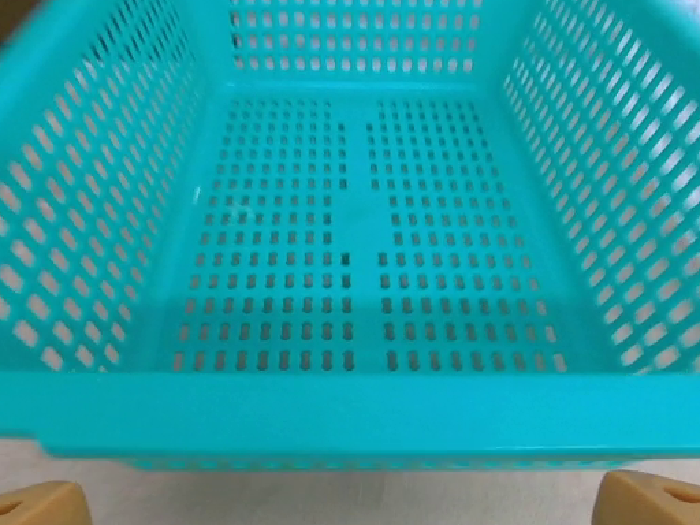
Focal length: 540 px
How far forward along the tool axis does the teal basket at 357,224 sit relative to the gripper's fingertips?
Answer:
about 8 inches
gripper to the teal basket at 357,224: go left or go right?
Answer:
right
